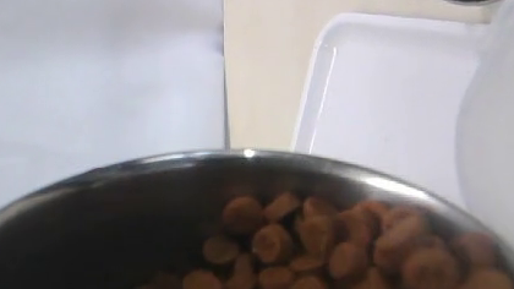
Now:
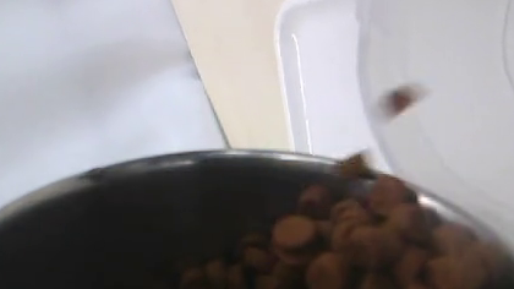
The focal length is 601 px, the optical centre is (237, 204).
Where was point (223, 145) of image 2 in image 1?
[222, 124]
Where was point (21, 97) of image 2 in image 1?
[50, 4]
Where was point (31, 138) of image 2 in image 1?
[46, 47]
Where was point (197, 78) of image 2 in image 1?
[221, 53]
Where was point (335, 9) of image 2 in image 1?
[384, 40]
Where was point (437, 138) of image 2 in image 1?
[504, 181]
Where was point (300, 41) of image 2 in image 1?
[338, 56]
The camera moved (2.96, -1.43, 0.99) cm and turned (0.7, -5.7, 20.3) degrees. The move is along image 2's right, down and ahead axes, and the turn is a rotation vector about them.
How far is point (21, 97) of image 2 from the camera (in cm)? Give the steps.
Match in image 1: (50, 4)
Lens distortion: small
Corrected for the turn = (50, 4) rotated by (-0.7, 5.7, -20.3) degrees = (59, 82)
Shift in x = 59 − 21 = 38 px
Pixels from centre = 59 − 237 = -178 px
Depth = (focal length × move right − pixels from centre × move ahead) ÷ shift = (601 × 2.96 − (-178) × 0.99) ÷ 38 = (1778.96 − (-176.22)) ÷ 38 = 1955.18 ÷ 38 = 51.5 cm
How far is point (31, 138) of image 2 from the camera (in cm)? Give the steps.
Match in image 1: (46, 47)
Lens distortion: small
Corrected for the turn = (46, 47) rotated by (-0.7, 5.7, -20.3) degrees = (70, 122)
Shift in x = 70 − 31 = 39 px
Pixels from centre = 70 − 237 = -167 px
Depth = (focal length × move right − pixels from centre × move ahead) ÷ shift = (601 × 2.96 − (-167) × 0.99) ÷ 39 = (1778.96 − (-165.33)) ÷ 39 = 1944.29 ÷ 39 = 49.9 cm
